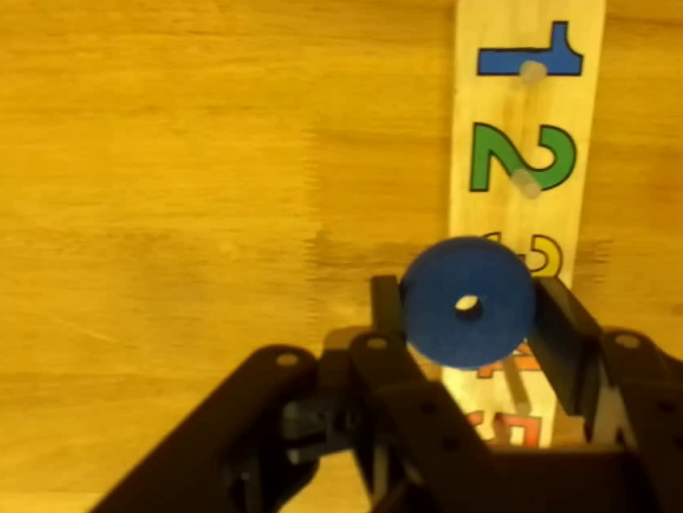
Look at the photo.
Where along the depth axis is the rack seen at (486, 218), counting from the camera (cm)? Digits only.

25.3

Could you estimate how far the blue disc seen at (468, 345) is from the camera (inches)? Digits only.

6.5

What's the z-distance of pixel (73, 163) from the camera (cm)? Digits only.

25.8

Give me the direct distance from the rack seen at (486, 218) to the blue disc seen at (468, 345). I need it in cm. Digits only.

10.1

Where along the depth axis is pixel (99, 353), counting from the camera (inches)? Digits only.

11.6

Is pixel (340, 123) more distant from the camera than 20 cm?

yes

